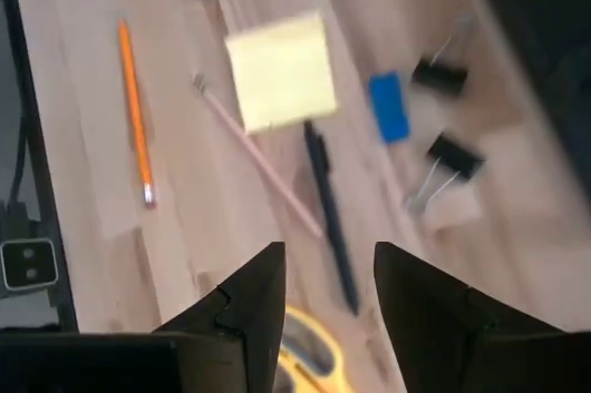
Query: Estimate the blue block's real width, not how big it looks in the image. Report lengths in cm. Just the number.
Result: 2.0
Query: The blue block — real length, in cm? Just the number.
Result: 4.8
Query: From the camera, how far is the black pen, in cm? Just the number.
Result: 26.8
